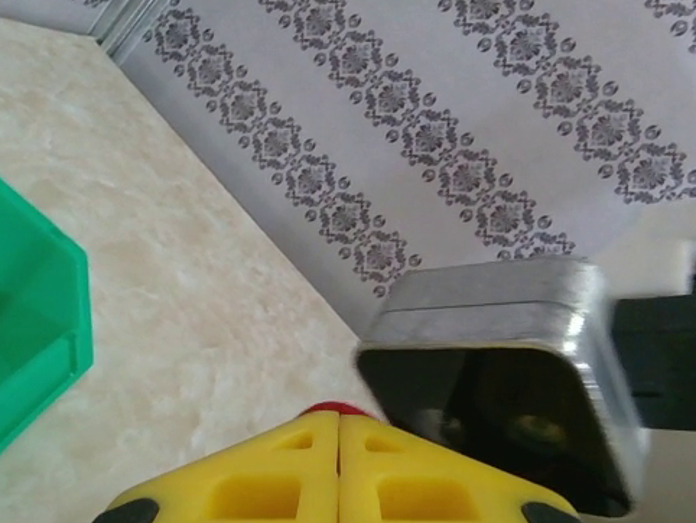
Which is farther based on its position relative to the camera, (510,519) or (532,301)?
(532,301)

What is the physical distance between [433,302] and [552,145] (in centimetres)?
53.1

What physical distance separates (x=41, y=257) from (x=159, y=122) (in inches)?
16.00

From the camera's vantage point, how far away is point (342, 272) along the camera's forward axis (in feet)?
2.189

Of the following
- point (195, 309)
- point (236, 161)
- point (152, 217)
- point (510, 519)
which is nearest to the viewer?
point (510, 519)

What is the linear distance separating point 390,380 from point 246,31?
622 mm

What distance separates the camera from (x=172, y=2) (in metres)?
0.659

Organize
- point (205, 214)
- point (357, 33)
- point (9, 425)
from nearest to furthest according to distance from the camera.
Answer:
point (9, 425) → point (205, 214) → point (357, 33)

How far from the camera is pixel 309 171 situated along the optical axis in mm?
655

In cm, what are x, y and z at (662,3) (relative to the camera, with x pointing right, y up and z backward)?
(29.8, 24.5, -52.9)

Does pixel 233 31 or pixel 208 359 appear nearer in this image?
pixel 208 359

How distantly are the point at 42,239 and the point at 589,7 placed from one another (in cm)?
53.1

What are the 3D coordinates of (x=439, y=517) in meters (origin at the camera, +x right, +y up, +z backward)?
(0.012, -0.032, -0.074)

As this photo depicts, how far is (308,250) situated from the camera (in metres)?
0.671

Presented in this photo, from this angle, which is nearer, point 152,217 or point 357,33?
point 152,217

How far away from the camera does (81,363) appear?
0.288 m

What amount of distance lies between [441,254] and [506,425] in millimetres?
539

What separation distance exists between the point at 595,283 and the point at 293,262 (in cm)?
58.4

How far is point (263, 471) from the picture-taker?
73 millimetres

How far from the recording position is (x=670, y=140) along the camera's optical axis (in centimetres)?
55.2

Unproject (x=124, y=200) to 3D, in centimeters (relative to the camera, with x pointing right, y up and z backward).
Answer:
(-19.2, 5.3, -48.3)

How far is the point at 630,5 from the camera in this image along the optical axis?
0.537 meters

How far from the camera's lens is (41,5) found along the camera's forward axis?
56.9 cm
